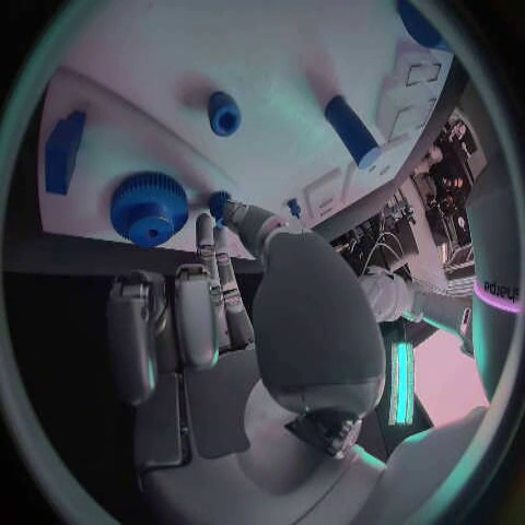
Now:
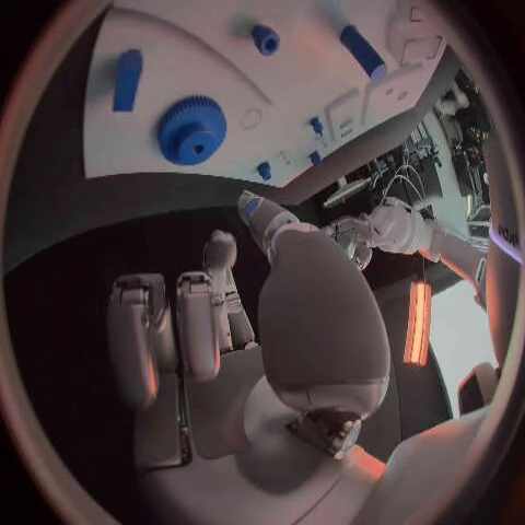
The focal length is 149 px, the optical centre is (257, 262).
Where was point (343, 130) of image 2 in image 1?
[323, 209]
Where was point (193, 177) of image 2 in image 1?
[158, 250]
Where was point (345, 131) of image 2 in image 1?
[324, 210]
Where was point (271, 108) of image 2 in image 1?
[243, 190]
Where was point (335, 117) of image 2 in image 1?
[314, 198]
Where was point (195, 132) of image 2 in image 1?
[146, 217]
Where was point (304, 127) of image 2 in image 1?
[280, 208]
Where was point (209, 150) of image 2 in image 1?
[166, 235]
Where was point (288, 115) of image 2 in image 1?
[262, 197]
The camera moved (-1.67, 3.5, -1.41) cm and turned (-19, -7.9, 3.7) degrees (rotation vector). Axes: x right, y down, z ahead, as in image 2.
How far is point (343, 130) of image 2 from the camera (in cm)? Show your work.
Match in image 1: (323, 209)
Lens distortion: too large to triangulate
Estimated depth ~ 20.1 cm
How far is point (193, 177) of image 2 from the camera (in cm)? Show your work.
Match in image 1: (158, 250)
Lens distortion: too large to triangulate
Estimated depth ~ 19.3 cm
